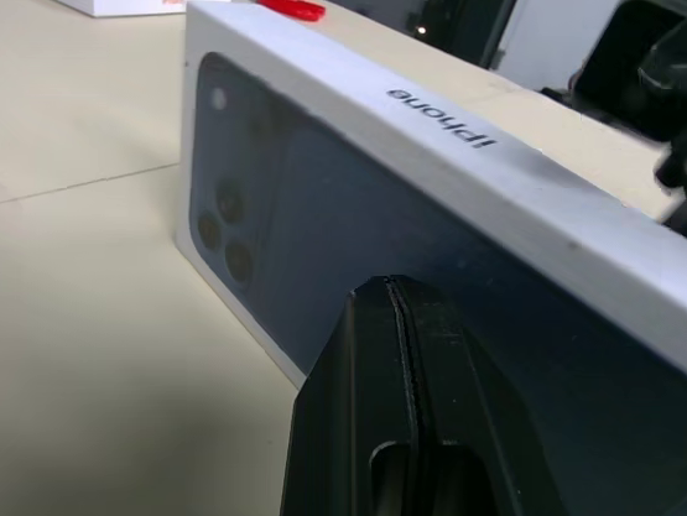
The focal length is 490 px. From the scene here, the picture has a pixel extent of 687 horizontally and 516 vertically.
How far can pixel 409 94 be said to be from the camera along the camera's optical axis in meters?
0.121

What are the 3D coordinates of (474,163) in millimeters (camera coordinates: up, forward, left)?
(19, 98, -26)

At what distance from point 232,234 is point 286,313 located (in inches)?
1.32

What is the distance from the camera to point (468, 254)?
0.323ft

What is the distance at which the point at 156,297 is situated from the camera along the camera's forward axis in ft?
0.586

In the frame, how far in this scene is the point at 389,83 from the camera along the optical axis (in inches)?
4.90

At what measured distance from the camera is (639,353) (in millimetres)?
81

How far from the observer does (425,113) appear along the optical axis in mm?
114

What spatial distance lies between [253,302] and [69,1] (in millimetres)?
402

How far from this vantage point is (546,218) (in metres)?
0.086

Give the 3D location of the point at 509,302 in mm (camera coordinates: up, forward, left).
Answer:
(-9, 95, -32)

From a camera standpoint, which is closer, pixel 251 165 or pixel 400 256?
pixel 400 256

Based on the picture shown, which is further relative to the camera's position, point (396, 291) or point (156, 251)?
point (156, 251)

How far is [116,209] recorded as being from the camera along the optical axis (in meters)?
0.215

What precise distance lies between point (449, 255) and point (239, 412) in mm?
85

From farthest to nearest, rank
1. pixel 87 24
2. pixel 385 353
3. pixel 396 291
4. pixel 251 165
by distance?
pixel 87 24, pixel 251 165, pixel 396 291, pixel 385 353

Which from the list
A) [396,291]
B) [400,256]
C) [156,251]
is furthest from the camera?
[156,251]

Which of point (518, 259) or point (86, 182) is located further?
point (86, 182)

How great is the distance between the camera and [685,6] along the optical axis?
0.139 meters

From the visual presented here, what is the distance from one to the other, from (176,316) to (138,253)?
3.9 centimetres

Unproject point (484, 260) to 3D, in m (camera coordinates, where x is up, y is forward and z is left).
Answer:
(0.000, 0.096, -0.028)

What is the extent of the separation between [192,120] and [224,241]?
4.1 centimetres

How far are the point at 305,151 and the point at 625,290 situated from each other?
8.0cm
